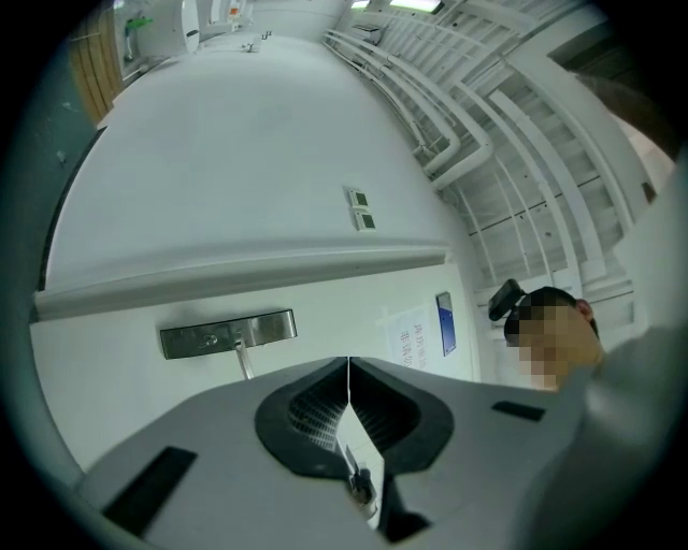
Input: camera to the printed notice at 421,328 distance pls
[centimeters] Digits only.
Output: 67
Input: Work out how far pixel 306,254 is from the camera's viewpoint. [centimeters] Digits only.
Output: 50
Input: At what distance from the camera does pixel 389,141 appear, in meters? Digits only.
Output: 1.03
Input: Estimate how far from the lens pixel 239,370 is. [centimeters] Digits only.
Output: 33
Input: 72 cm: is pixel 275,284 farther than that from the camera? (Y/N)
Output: N
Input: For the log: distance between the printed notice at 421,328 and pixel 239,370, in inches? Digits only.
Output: 27
